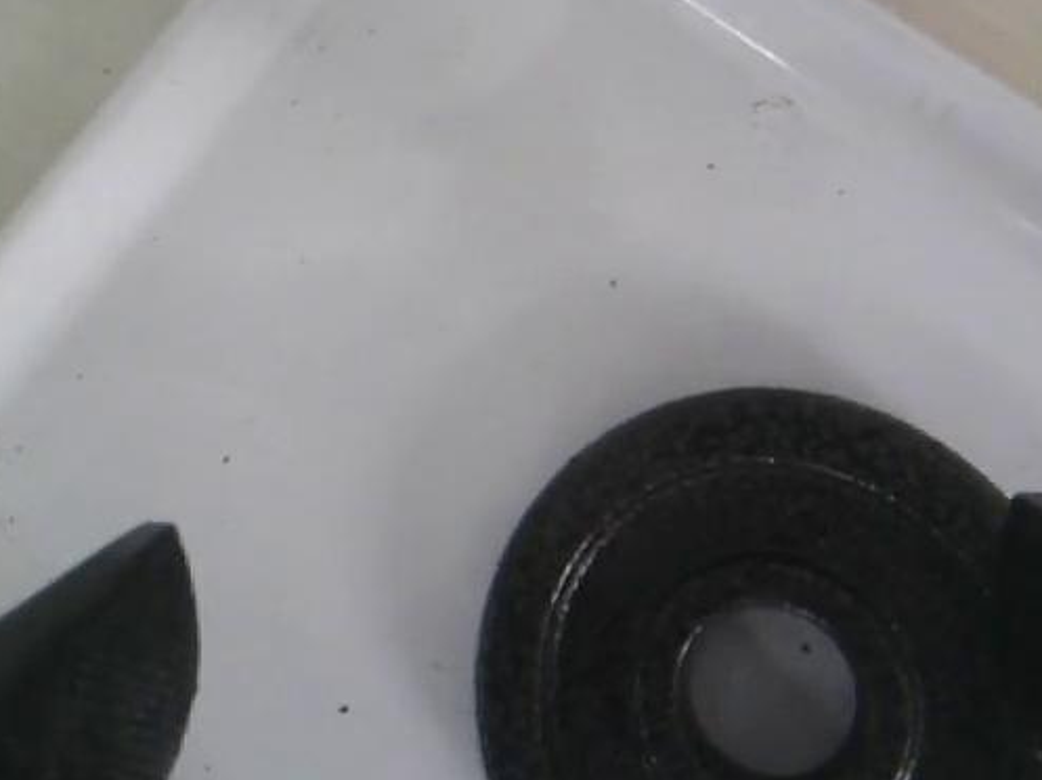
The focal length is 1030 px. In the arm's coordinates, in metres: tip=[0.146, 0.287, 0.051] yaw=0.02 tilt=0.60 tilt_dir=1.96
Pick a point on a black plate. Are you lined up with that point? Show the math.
Black plate: at (611, 602)
Where the gripper would land if lowered straight down: (654, 573)
Gap right in the picture ≈ -0.006 m
Gap up in the picture ≈ -0.004 m
Picture right, in the arm's axes = (cos(yaw), sin(yaw)) = (cos(0.02), sin(0.02)) = (1.000, 0.020)
Picture up, in the arm's axes = (-sin(yaw), cos(yaw)) = (-0.020, 1.000)
Move = gap right × picture right + gap up × picture up = -0.006 × (1.000, 0.020) + (-0.004) × (-0.020, 1.000) = (-0.006, -0.004) m
New position = tip + move = (0.146, 0.287) + (-0.006, -0.004) = (0.140, 0.283) m
Length of the move = √((-0.006)² + (-0.004)²) = 0.007 m
Lined up (within 0.02 m)? 0.007 < 0.02, so yes
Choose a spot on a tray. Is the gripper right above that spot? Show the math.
Tray: at (338, 162)
Where the gripper would land if lowered straight down: (654, 573)
Gap right in the picture ≈ -0.064 m
Gap up in the picture ≈ 0.075 m
Picture right, in the arm's axes = (cos(yaw), sin(yaw)) = (cos(0.02), sin(0.02)) = (1.000, 0.020)
Picture up, in the arm's axes = (-sin(yaw), cos(yaw)) = (-0.020, 1.000)
Move = gap right × picture right + gap up × picture up = -0.064 × (1.000, 0.020) + 0.075 × (-0.020, 1.000) = (-0.066, 0.074) m
New position = tip + move = (0.146, 0.287) + (-0.066, 0.074) = (0.080, 0.361) m
Length of the move = √((-0.066)² + 0.074²) = 0.099 m
Lined up (within 0.02 m)? 0.099 ≥ 0.02, so no
